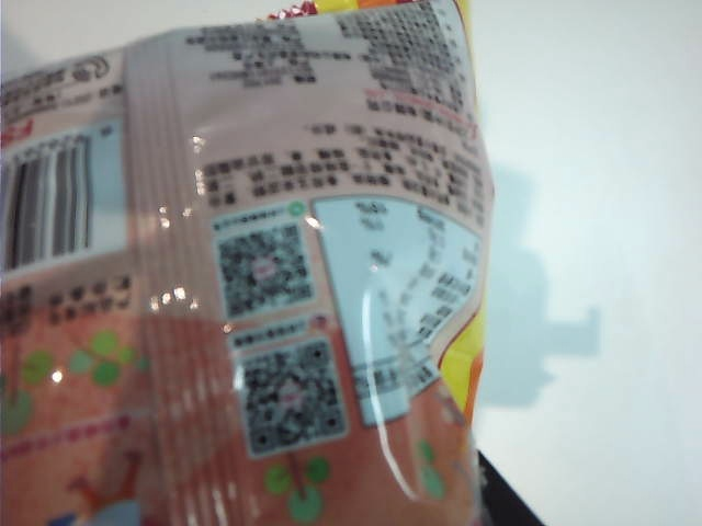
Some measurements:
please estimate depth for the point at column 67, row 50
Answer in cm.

It's 25.7 cm away.

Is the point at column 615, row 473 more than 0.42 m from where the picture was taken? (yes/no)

no

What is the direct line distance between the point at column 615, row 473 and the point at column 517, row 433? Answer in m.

Looks like 0.044 m.

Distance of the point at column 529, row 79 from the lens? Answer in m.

Estimated at 0.233 m.

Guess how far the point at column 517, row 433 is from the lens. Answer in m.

Roughly 0.219 m.

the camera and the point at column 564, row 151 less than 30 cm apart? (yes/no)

yes

